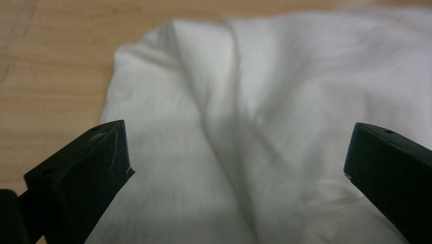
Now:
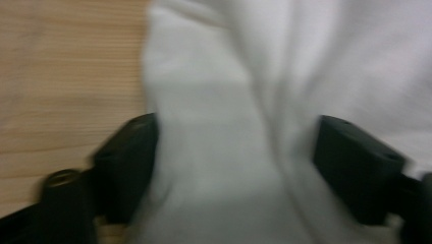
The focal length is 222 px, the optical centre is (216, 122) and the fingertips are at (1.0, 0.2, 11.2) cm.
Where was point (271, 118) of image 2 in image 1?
[219, 148]
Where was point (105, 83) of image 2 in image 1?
[70, 119]
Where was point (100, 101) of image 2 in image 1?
[64, 135]
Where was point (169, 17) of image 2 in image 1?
[132, 61]
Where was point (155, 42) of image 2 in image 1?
[117, 82]
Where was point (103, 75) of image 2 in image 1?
[69, 111]
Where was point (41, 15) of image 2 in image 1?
[12, 54]
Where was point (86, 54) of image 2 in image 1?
[54, 91]
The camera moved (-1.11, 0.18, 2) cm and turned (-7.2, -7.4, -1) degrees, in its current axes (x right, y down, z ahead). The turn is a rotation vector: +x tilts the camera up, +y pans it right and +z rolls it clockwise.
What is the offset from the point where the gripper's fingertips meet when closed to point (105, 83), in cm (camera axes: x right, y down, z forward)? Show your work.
Same point in image 1: (70, 119)
Lens distortion: small
Without the rotation = (70, 119) rotated by (7.2, 7.4, 1) degrees = (107, 90)
Parallax in y = 90 − 83 = 7 px, too small to triangulate
Depth by eye ≈ 12.0 cm
Right of the camera = (x − centre x) × depth ÷ focal length = (105 − 216) × 12.0 ÷ 222 = -6.0 cm
Down from the camera = (y − centre y) × depth ÷ focal length = (83 − 122) × 12.0 ÷ 222 = -2.1 cm
Offset = (right, down, depth) − fingertips = (-6.0, -2.1, 12.0) − (1.0, 0.2, 11.2) = (-7.0, -2.3, 0.8) cm
Between the fingers? no
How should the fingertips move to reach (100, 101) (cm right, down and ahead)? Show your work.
Same point in image 1: (64, 135)
Lens distortion: small
Without the rotation = (64, 135) rotated by (7.2, 7.4, 1) degrees = (103, 105)
Parallax in y = 105 − 101 = 4 px, too small to triangulate
Depth by eye ≈ 11.7 cm
Right of the camera = (x − centre x) × depth ÷ focal length = (100 − 216) × 11.7 ÷ 222 = -6.1 cm
Down from the camera = (y − centre y) × depth ÷ focal length = (101 − 122) × 11.7 ÷ 222 = -1.1 cm
Offset = (right, down, depth) − fingertips = (-6.1, -1.1, 11.7) − (1.0, 0.2, 11.2) = (-7.1, -1.3, 0.5) cm
Between the fingers? no
